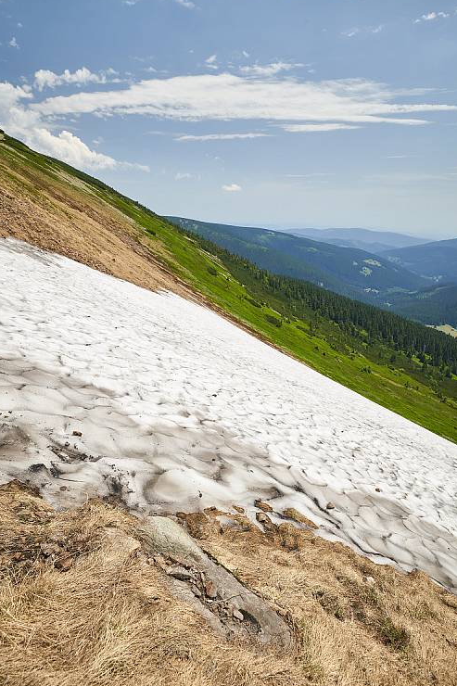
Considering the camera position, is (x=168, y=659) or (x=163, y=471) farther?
(x=163, y=471)

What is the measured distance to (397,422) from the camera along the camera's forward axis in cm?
2938

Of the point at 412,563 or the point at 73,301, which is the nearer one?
the point at 412,563

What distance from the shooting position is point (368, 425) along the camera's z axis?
850 inches

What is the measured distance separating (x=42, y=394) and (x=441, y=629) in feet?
31.3

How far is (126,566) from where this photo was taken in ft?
16.3

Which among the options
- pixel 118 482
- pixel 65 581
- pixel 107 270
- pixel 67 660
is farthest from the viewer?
pixel 107 270

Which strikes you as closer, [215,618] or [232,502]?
[215,618]

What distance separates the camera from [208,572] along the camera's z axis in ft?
18.3

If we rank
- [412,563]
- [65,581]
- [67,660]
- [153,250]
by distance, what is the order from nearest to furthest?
[67,660] < [65,581] < [412,563] < [153,250]

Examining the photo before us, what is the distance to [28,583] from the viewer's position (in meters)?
4.23

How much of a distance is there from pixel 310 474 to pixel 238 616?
21.1 feet

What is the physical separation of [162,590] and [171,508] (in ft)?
7.47

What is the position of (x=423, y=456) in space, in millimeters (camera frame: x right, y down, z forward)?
(10543, 6160, 20316)

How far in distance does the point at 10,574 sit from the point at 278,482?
6944 millimetres

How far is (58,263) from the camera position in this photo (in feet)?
79.7

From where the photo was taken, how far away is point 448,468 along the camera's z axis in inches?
797

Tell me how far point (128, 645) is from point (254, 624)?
1950 mm

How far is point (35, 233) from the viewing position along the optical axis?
2666 cm

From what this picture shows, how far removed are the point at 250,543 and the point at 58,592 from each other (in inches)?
150

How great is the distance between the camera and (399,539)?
405 inches

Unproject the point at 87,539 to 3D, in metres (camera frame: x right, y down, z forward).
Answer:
(-1.99, 2.77, 5.26)

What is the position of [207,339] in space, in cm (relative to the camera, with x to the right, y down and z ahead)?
(-145, -21, 2537)
